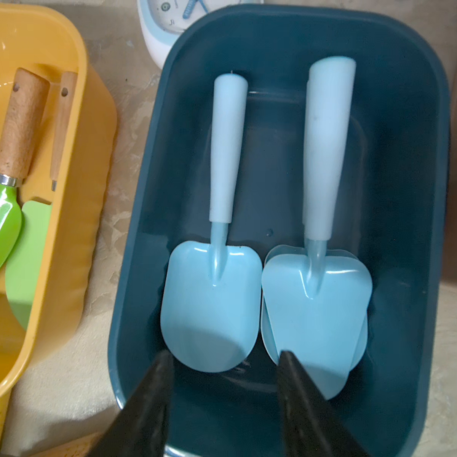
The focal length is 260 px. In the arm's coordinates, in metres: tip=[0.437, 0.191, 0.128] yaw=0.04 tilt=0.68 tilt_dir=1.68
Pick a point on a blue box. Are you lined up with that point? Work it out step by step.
Blue box: at (425, 197)
Spot straight below the gripper: (232, 333)
Error right in the image ≈ 0.108 m
Error up in the image ≈ 0.075 m
Image right, in the arm's axes = (cos(yaw), sin(yaw)) = (cos(0.04), sin(0.04)) = (0.999, 0.040)
Image up, in the arm's axes = (-sin(yaw), cos(yaw)) = (-0.040, 0.999)
Move = error right * image right + error up * image up = 0.108 * (0.999, 0.040) + 0.075 * (-0.040, 0.999) = (0.105, 0.079) m
Target = tip + move = (0.437, 0.191) + (0.105, 0.079) = (0.542, 0.270) m
Distance to move = sqrt(0.105^2 + 0.079^2) = 0.131 m
Lined up (within 0.02 m)? 0.131 >= 0.02, so no
